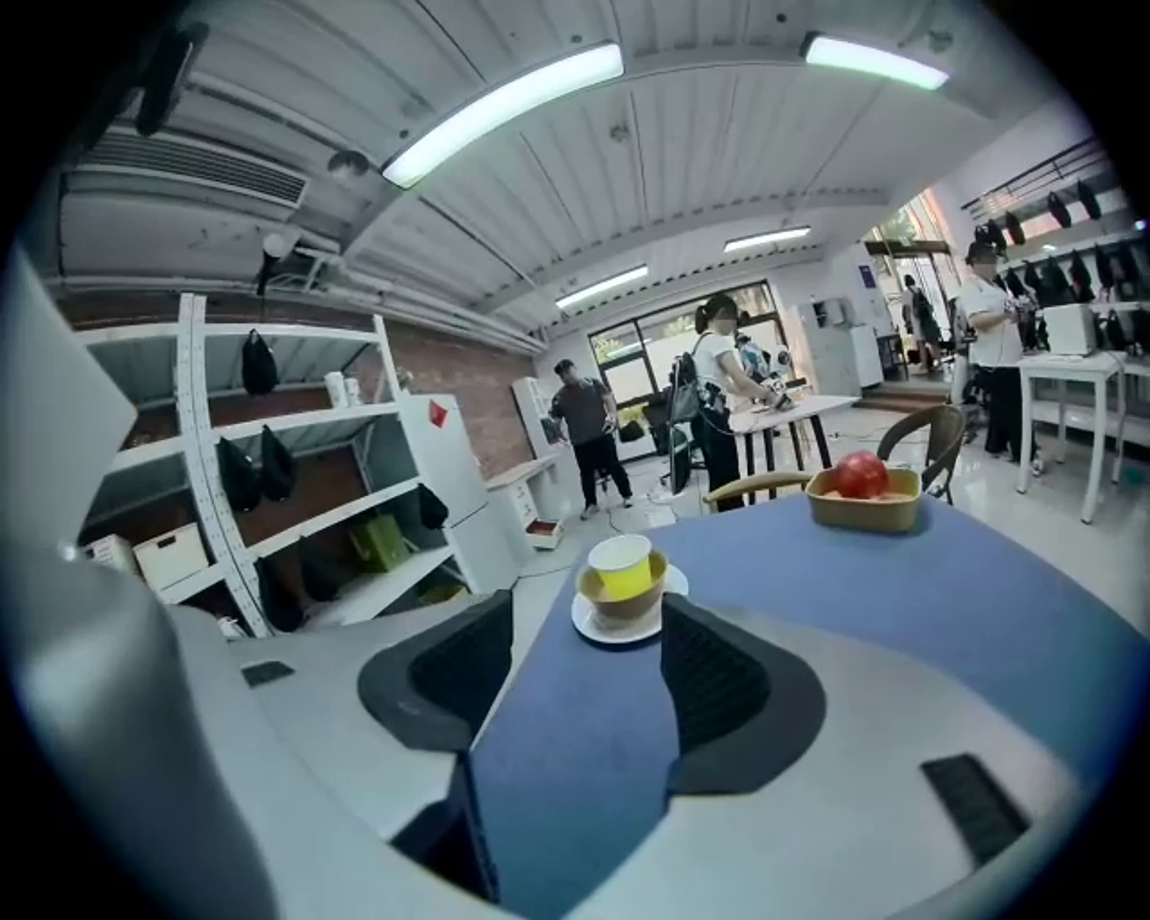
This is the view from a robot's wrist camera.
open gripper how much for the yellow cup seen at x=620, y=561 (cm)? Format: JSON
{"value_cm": 6.3}
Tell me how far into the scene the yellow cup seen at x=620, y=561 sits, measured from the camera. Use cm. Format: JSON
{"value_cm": 32.3}
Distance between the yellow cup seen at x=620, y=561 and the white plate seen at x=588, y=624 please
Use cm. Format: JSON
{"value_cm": 9.3}
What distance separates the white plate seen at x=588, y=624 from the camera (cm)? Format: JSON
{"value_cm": 31.6}
